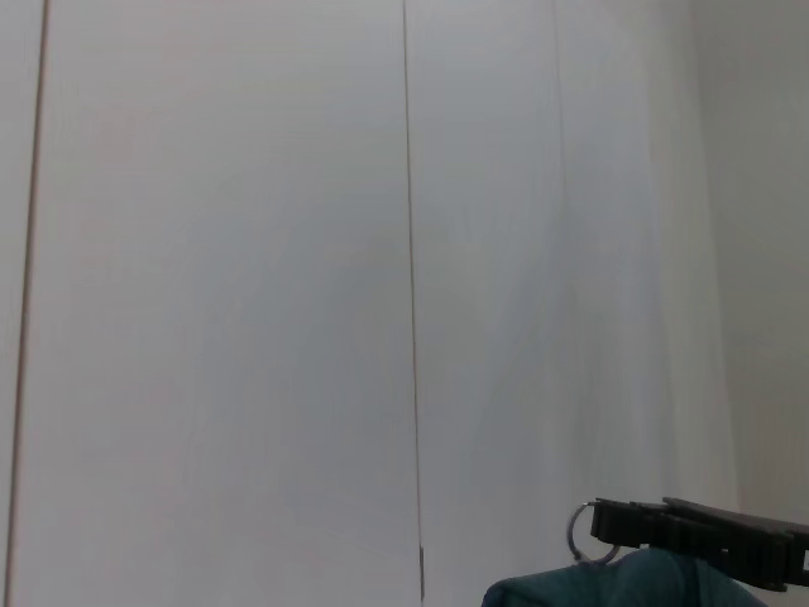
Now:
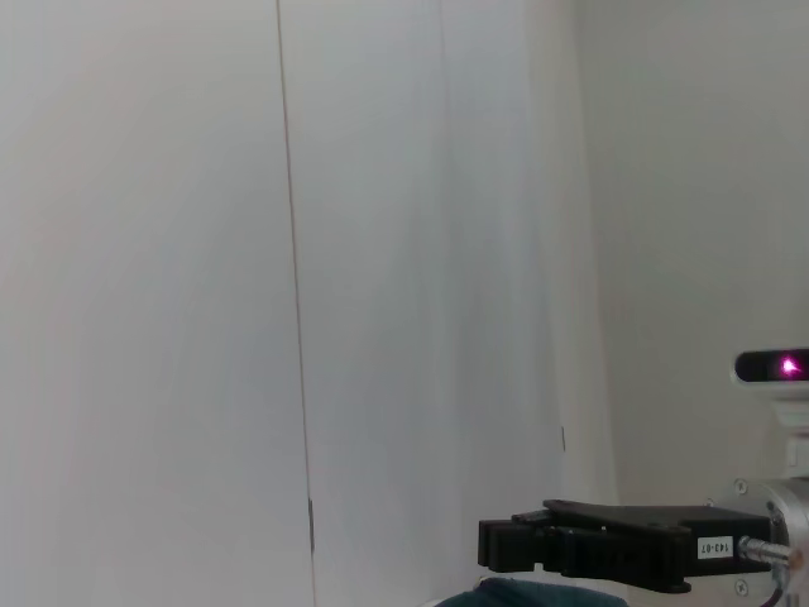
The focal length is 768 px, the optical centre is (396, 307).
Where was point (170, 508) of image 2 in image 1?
[291, 540]
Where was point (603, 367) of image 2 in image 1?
[731, 443]
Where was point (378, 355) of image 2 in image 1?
[490, 413]
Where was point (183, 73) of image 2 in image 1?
[320, 149]
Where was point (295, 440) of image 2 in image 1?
[407, 488]
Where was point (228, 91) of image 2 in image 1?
[358, 164]
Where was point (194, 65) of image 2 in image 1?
[329, 141]
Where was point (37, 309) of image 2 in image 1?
[189, 350]
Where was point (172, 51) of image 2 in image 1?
[311, 130]
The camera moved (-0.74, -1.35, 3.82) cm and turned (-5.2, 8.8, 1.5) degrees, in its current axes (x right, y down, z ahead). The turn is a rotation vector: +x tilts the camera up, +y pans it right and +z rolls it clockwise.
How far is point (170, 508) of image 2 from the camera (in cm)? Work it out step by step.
Match in image 1: (291, 540)
Lens distortion: small
Without the rotation = (291, 540) rotated by (5.2, -8.8, -1.5) degrees = (177, 476)
Disparity in y = 476 − 508 = -32 px
Pixels from centre = 476 − 307 = 169 px
Depth = (focal length × move down − pixels from centre × move ahead) / disparity = (768 × (-1.35) − 169 × 3.82) / (-32) = (-1036.8 − 645.58) / (-32) = -1682.38 / (-32) = 52.6 cm
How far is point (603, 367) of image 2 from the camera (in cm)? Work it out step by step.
Match in image 1: (731, 443)
Lens distortion: small
Without the rotation = (731, 443) rotated by (5.2, -8.8, -1.5) degrees = (598, 360)
Disparity in y = 360 − 367 = -7 px, too small to triangulate
Depth by eye ≈ 158.0 cm
